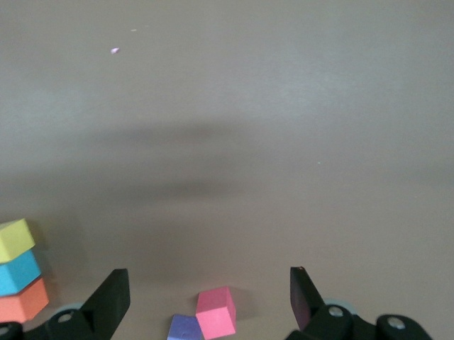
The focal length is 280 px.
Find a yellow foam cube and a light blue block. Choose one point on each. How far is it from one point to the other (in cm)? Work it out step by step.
Yellow foam cube: at (16, 240), depth ≈ 51.3 cm
Light blue block: at (18, 273), depth ≈ 51.1 cm
Gap in the image plane ≈ 6.1 cm
Depth gap = 51.3 − 51.1 = 0.2 cm
Total distance = √(gap in the image plane² + depth gap²) = √(6.1² + 0.2²) = 6.1 cm
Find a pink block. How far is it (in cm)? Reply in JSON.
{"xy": [215, 312], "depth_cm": 48.5}
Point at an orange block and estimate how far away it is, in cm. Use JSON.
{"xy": [21, 307], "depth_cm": 50.9}
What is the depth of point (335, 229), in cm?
49.9
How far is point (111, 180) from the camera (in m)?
0.51
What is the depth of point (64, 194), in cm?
52.0
